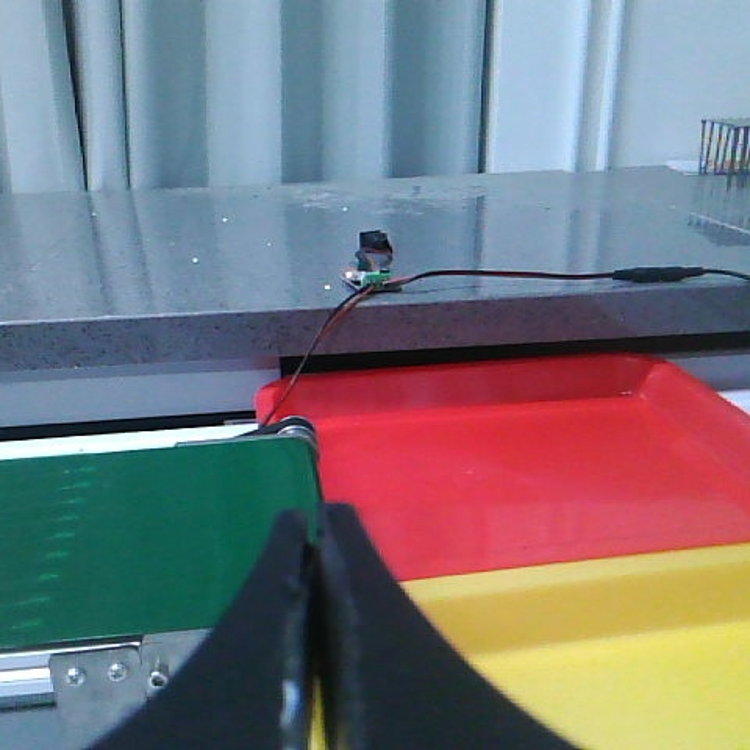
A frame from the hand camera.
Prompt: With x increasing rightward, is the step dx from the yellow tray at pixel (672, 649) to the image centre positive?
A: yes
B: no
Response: B: no

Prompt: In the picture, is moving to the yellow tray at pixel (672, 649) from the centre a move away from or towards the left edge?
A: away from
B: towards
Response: A: away from

